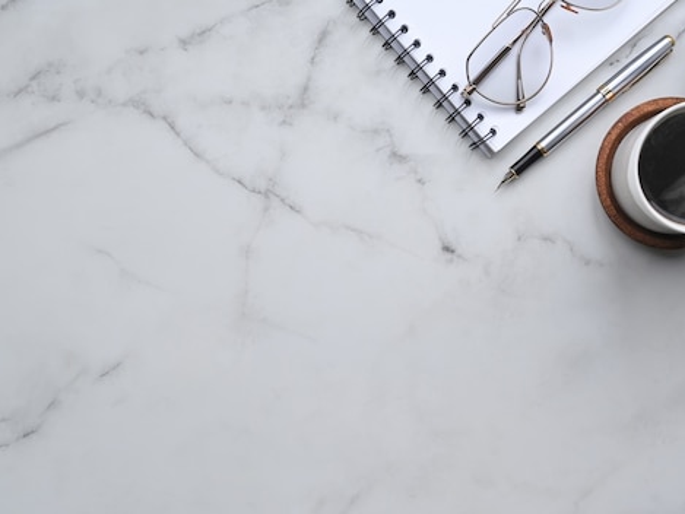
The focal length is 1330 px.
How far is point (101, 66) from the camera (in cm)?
84.0
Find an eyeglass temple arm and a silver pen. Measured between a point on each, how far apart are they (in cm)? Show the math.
Eyeglass temple arm: pixel (498, 57), depth ≈ 83.1 cm
Silver pen: pixel (593, 105), depth ≈ 82.5 cm
Offset in the image plane ≈ 6.6 cm
Depth offset = 83.1 - 82.5 = 0.6 cm
Total distance = √(offset in the image plane² + depth offset²) = √(6.6² + 0.6²) = 6.6 cm
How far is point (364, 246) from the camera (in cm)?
84.1
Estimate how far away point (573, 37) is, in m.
0.829
